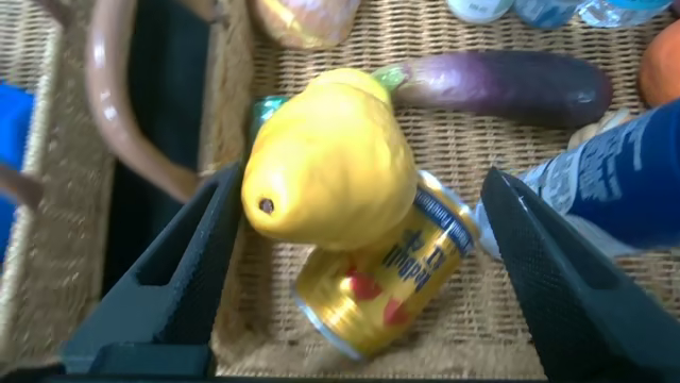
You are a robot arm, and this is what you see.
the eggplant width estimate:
1.6 inches
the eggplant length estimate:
5.6 inches
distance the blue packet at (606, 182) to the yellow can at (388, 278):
3.7 inches
